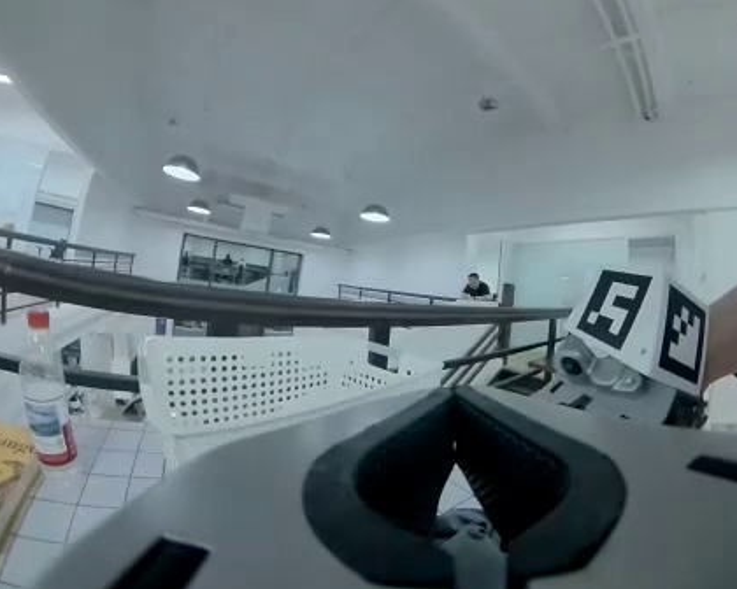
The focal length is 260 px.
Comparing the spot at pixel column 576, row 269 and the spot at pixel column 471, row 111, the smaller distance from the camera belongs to the spot at pixel column 471, row 111.
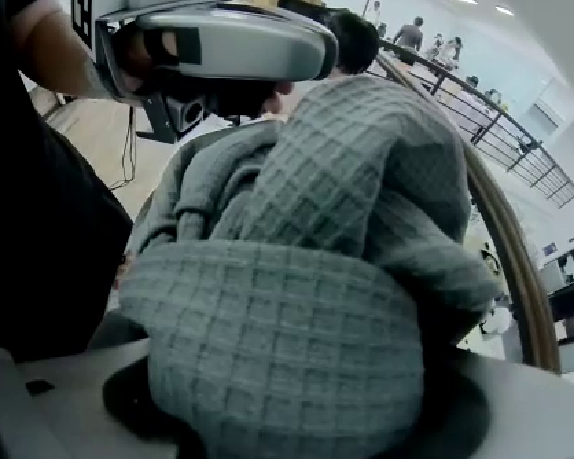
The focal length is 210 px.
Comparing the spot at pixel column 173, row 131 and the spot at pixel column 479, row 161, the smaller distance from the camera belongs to the spot at pixel column 173, row 131.
